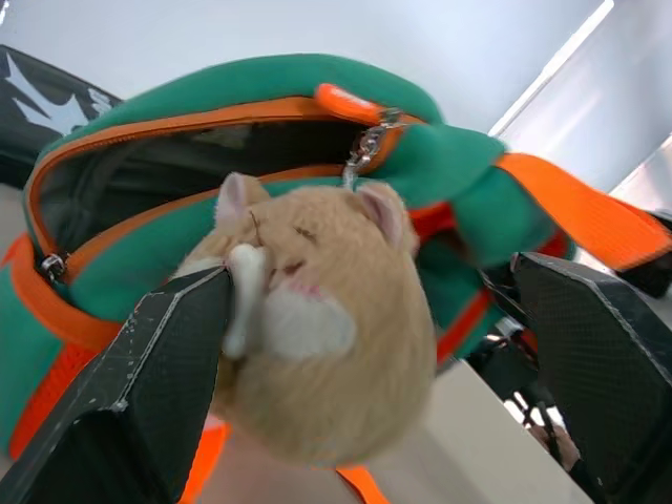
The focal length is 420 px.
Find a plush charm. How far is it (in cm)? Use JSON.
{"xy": [328, 361], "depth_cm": 9.5}
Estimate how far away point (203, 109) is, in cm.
13.9
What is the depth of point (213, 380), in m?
0.090
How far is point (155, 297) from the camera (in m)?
0.074
